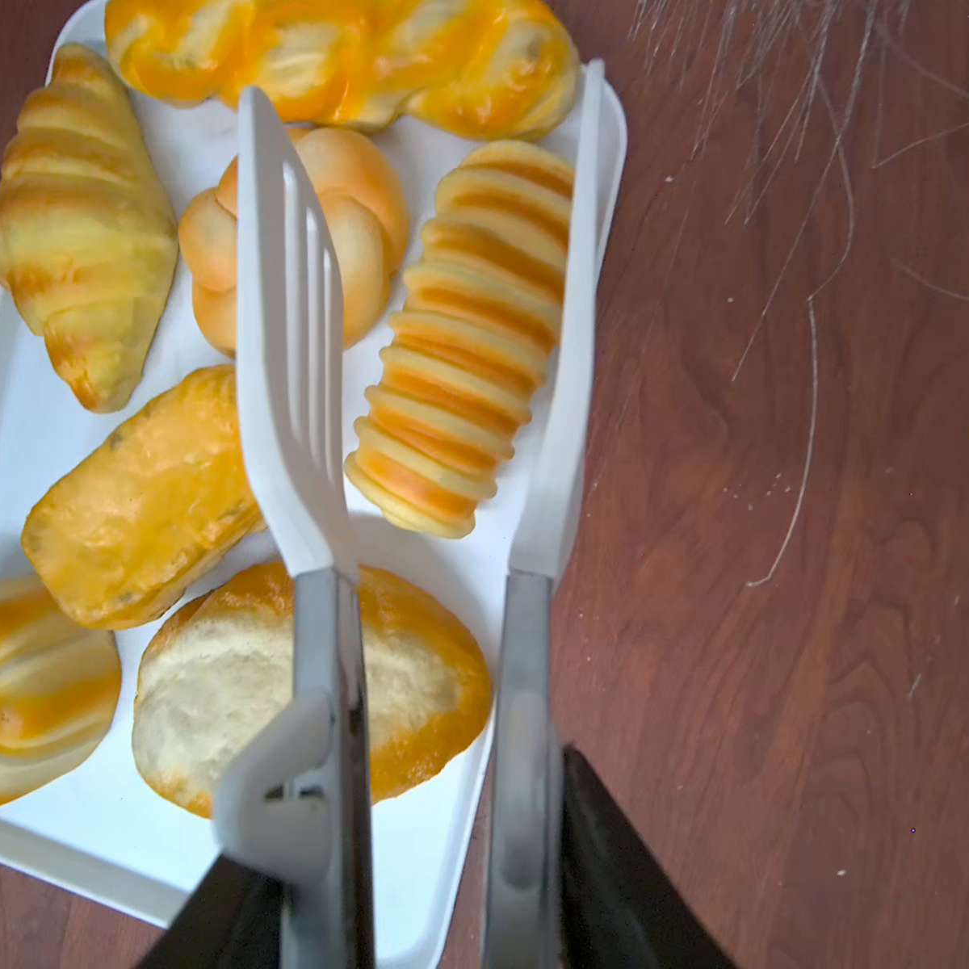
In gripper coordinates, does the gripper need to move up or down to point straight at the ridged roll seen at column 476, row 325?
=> Up.
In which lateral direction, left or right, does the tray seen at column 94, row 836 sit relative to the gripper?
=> Left.
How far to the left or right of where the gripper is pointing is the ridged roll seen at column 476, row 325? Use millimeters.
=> 13 mm to the right.
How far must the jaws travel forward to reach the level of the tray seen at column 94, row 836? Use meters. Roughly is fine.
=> 0.09 m.
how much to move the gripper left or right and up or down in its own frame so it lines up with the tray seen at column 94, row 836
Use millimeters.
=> 161 mm to the left, 166 mm down.
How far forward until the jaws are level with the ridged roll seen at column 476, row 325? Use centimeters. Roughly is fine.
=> 14 cm.
